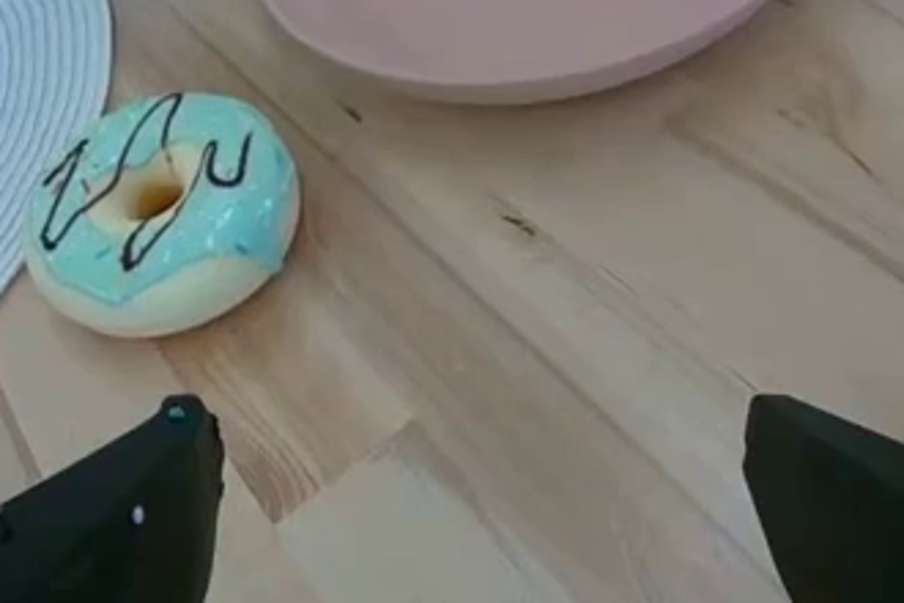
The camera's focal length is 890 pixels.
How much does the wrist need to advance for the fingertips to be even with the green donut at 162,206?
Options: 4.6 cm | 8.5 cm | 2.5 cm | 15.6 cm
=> 15.6 cm
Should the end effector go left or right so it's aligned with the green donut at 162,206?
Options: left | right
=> left
